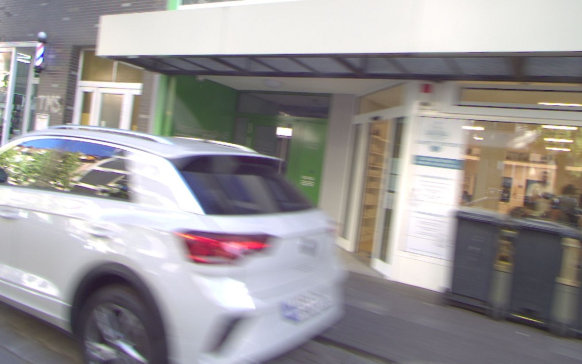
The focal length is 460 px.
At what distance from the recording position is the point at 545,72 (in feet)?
16.8

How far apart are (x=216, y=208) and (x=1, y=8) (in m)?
11.5

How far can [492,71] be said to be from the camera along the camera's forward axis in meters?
5.42

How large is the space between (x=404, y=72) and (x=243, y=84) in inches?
155

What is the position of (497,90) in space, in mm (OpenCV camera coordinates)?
(2508, -1066, 5682)

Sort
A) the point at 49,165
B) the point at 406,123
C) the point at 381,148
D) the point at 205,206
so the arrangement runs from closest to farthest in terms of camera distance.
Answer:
1. the point at 205,206
2. the point at 49,165
3. the point at 406,123
4. the point at 381,148

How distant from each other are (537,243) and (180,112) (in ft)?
19.6

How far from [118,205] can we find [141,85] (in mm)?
6580

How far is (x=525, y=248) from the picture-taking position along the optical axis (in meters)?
4.81

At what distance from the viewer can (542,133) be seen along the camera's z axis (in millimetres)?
5330

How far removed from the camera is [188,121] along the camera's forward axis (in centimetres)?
851

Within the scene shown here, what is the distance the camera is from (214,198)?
2681mm

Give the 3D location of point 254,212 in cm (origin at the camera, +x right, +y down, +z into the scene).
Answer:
(-22, 17, 275)

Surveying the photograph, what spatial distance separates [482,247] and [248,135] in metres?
5.57

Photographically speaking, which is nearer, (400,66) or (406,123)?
(400,66)

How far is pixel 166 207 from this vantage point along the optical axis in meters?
2.65

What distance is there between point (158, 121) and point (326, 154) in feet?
10.2

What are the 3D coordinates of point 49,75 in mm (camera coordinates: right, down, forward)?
(-5280, -2225, 9918)

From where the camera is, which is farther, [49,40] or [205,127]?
[49,40]

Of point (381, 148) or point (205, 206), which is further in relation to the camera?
point (381, 148)

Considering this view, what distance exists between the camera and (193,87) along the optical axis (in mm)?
8484

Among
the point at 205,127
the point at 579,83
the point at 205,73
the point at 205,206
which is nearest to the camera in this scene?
the point at 205,206

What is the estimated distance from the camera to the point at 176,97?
8153 millimetres
